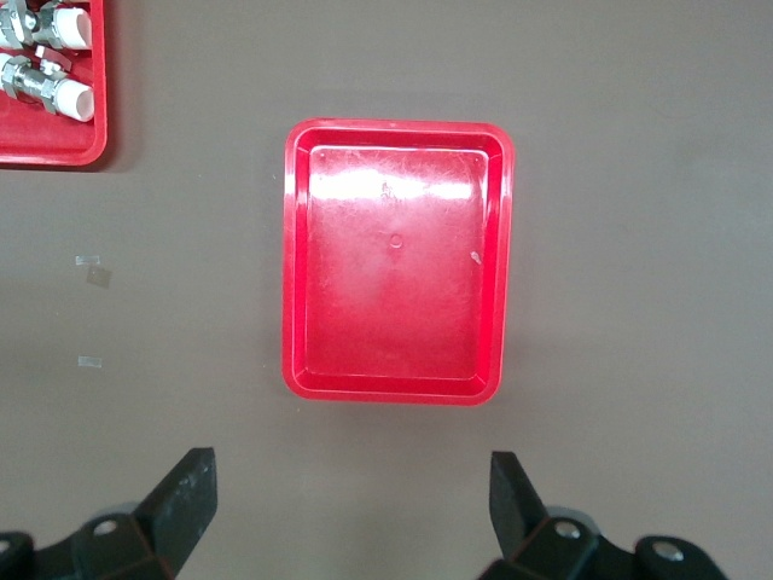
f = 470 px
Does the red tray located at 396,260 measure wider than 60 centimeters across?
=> nope
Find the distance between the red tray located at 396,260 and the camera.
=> roughly 57.6 centimeters
